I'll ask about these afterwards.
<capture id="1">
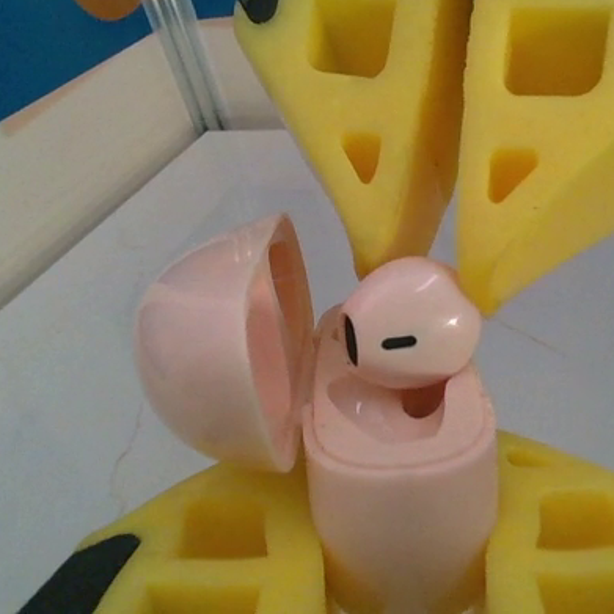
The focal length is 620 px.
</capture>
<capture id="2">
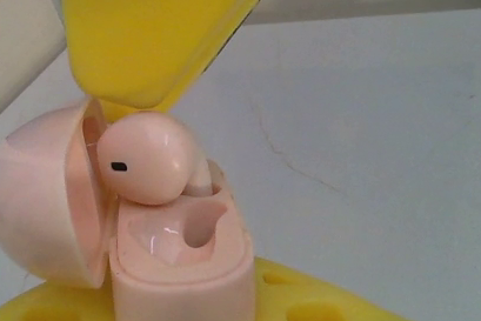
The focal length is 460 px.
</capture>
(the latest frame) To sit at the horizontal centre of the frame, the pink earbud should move right.
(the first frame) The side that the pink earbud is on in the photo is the right.
